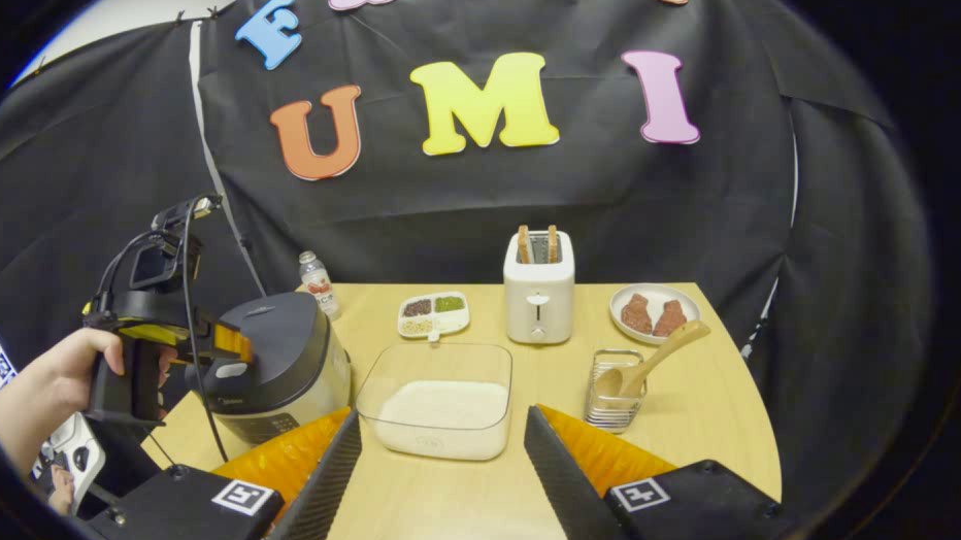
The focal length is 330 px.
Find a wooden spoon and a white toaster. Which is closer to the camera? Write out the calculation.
Wooden spoon: at (622, 378), depth ≈ 38.0 cm
White toaster: at (539, 282), depth ≈ 54.5 cm
Depths: 38.0 < 54.5
Closer to the camera: wooden spoon
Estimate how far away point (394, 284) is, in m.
0.959
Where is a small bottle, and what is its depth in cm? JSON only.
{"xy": [315, 277], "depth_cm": 76.9}
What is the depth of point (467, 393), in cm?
53.7
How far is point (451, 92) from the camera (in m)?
0.746
